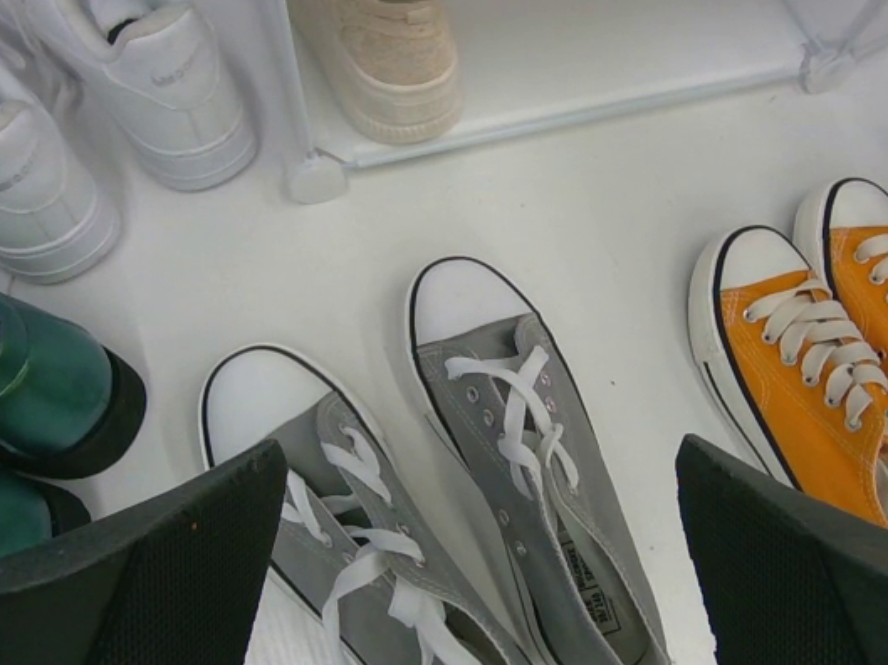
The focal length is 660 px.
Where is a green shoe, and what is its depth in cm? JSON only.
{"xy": [34, 398], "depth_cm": 29.3}
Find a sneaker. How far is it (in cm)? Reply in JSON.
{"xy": [375, 29], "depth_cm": 39.0}
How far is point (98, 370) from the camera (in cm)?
32.9
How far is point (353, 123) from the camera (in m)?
0.435
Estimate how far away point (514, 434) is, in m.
0.310
